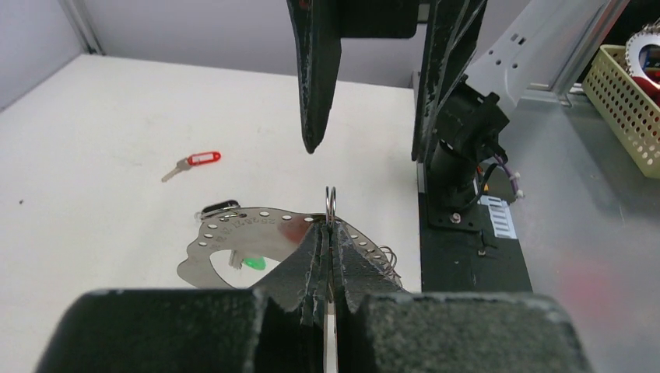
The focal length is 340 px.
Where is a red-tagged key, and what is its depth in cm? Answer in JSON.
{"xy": [209, 157], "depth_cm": 50.0}
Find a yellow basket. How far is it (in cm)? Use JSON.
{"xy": [629, 110], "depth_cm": 53.9}
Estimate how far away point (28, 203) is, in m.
0.432
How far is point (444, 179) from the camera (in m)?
0.469
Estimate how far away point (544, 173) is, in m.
0.515
